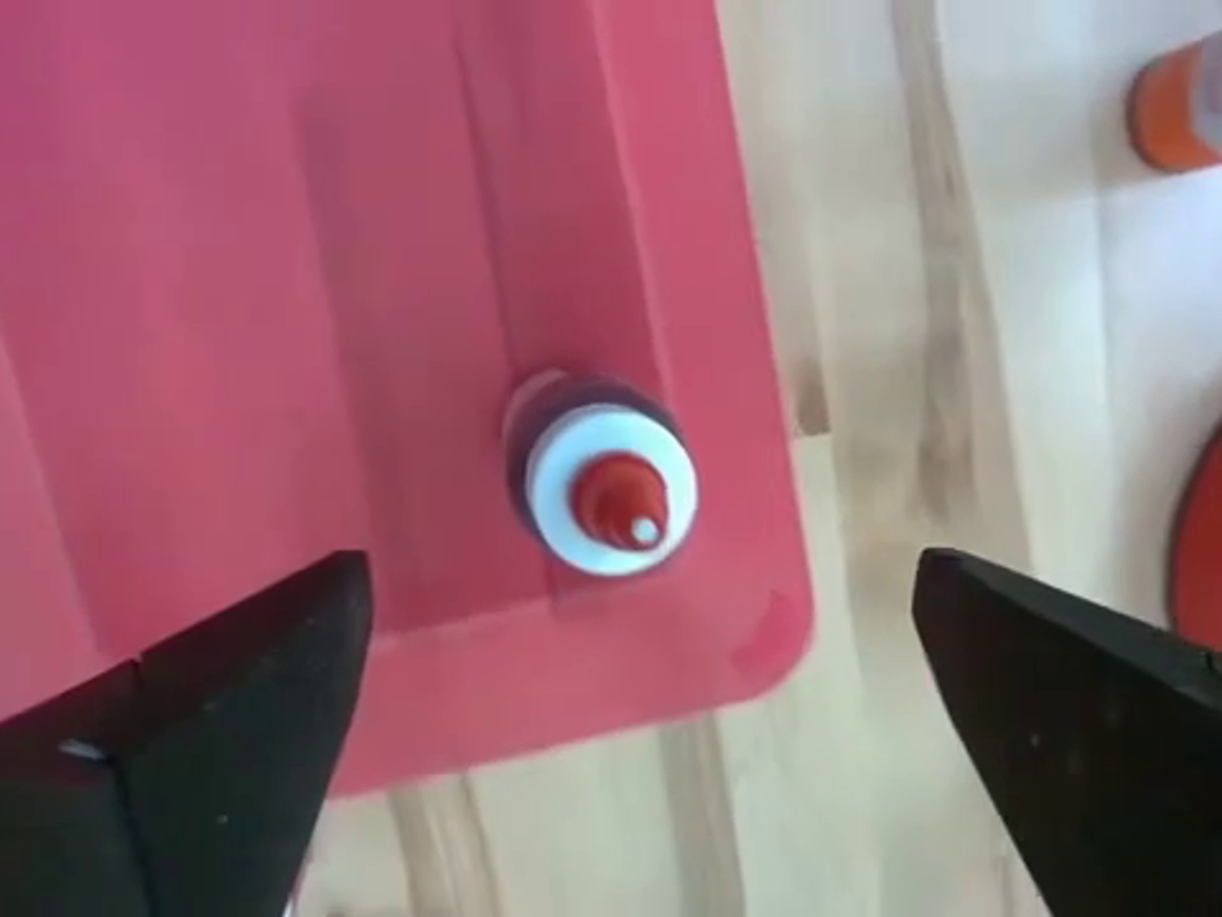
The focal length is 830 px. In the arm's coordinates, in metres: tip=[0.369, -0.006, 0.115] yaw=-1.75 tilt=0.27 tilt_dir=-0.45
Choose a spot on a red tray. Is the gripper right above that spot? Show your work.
Red tray: pixel (161, 306)
Spot straight below the gripper: (646, 563)
Offset right in the picture: about -0.112 m
Offset up in the picture: about 0.047 m
Picture right, in the arm's axes = (cos(yaw), sin(yaw)) = (cos(-1.75), sin(-1.75)) = (-0.178, -0.984)
Picture up, in the arm's axes = (-sin(yaw), cos(yaw)) = (0.984, -0.178)
Move = offset right * picture right + offset up * picture up = -0.112 * (-0.178, -0.984) + 0.047 * (0.984, -0.178) = (0.066, 0.102) m
Goal = tip + move = (0.369, -0.006) + (0.066, 0.102) = (0.435, 0.096) m
Distance to move = sqrt(0.066^2 + 0.102^2) = 0.121 m
Lined up (within 0.02 m)? 0.121 >= 0.02, so no
